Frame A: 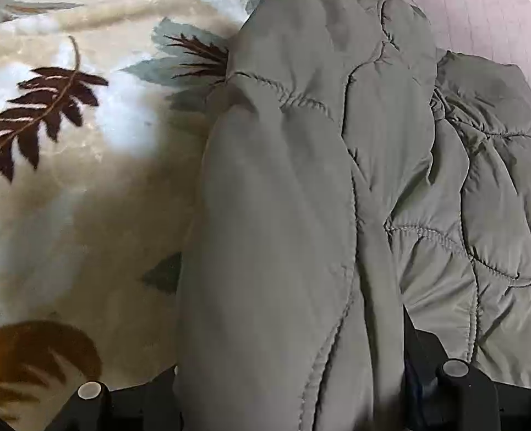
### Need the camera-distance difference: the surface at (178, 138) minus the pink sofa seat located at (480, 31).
-17.4 centimetres

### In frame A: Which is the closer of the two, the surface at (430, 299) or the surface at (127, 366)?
the surface at (430, 299)

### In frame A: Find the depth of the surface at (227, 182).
9.0 centimetres

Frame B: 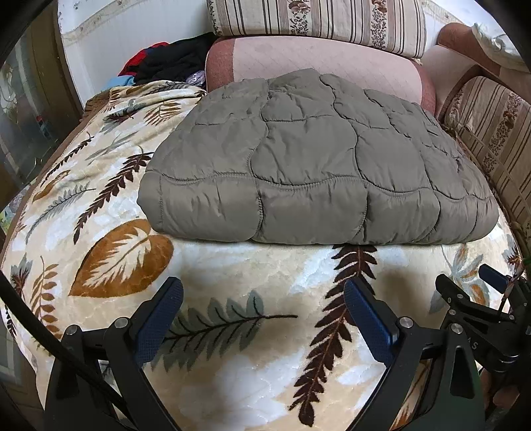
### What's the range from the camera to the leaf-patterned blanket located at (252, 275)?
20.9 centimetres

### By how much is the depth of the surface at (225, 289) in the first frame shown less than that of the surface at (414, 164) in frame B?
9.9 centimetres

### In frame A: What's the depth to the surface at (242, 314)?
7.2 centimetres

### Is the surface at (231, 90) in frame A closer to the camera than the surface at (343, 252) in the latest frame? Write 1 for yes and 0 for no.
1

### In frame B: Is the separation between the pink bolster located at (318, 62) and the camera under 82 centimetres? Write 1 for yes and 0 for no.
1

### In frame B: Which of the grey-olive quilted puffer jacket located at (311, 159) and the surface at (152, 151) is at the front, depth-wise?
the grey-olive quilted puffer jacket located at (311, 159)

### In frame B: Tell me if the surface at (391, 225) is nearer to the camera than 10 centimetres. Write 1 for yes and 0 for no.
0

